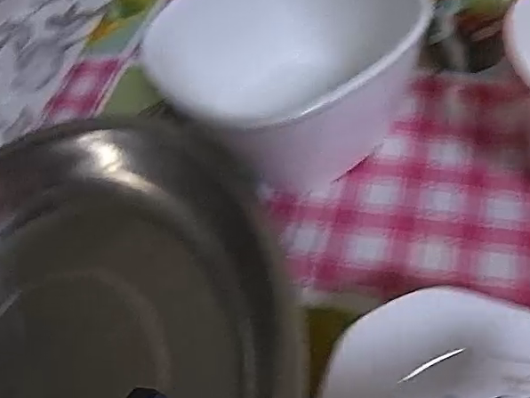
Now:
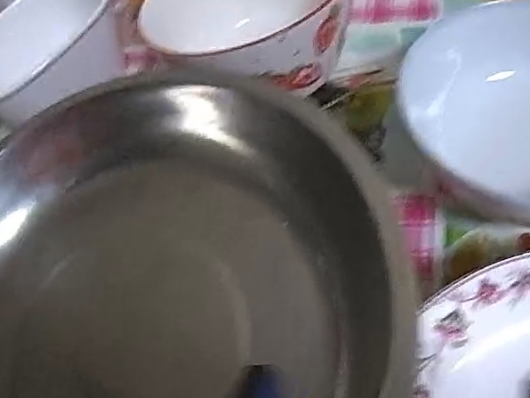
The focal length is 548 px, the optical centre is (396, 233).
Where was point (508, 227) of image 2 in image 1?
out of view
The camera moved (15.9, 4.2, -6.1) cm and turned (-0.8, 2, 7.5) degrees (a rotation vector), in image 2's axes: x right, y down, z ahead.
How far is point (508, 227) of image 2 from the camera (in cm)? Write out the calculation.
In image 1: out of view, so can't triangulate
Depth: about 23.4 cm
